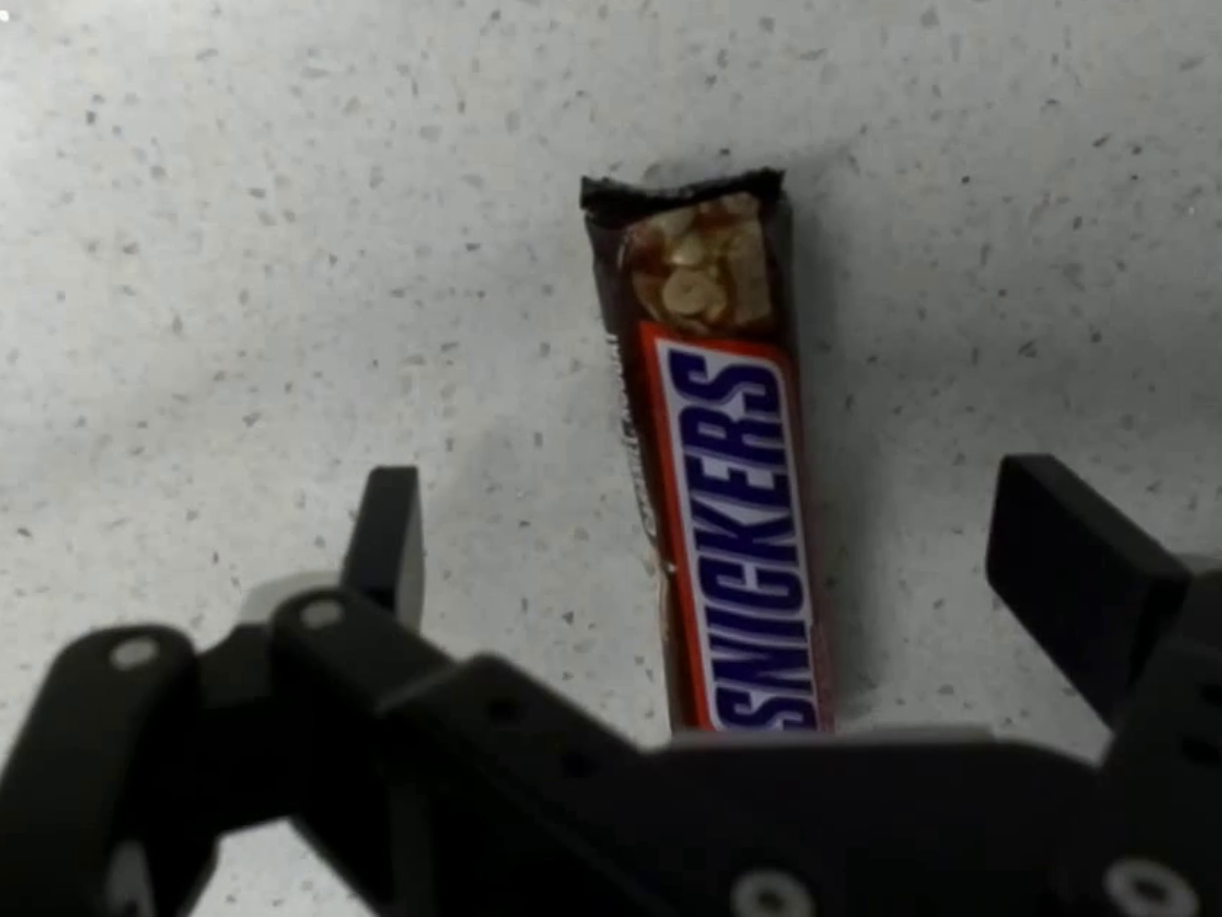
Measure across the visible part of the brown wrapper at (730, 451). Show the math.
True span ~ 2.9 cm
Endpoints: (631, 460), (802, 446)
Apparent span = sqrt((802 - 631)**2 + (460 - 446)**2) = 172 px
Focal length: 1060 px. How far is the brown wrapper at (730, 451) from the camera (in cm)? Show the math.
Depth = focal length * true span / apparent span = 1060 * 2.9 / 172 = 17.9 cm
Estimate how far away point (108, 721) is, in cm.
9.6
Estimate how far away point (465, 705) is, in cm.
9.1
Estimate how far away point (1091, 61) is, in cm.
18.3
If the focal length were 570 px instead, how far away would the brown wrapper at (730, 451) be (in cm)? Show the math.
Depth = focal length * true span / apparent span = 570 * 2.9 / 172 = 9.6 cm
